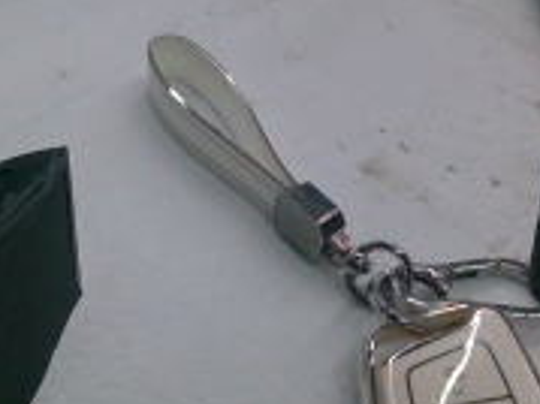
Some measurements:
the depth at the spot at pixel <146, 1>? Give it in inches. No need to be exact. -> 10 inches
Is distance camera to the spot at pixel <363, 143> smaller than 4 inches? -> no
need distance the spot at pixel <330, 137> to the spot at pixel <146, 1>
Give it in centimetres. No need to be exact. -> 10 centimetres
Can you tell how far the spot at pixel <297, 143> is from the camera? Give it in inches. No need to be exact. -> 8 inches
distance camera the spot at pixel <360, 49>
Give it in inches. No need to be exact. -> 10 inches
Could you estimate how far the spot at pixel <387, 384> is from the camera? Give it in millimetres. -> 141 millimetres
